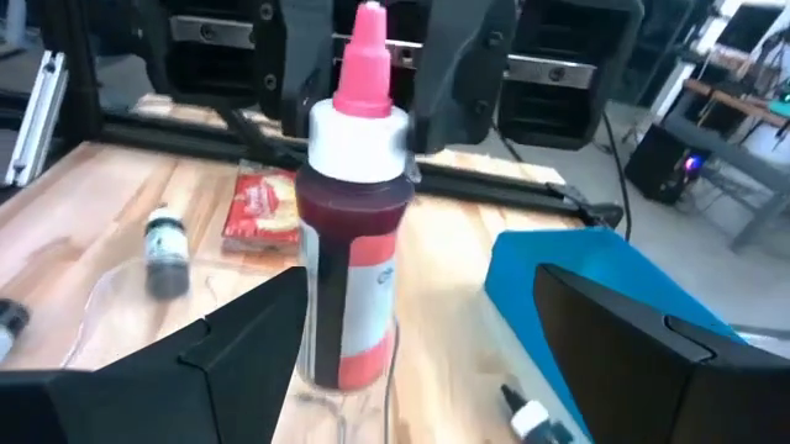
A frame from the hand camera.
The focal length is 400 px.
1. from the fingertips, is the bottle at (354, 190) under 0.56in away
no
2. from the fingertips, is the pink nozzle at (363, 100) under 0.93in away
no
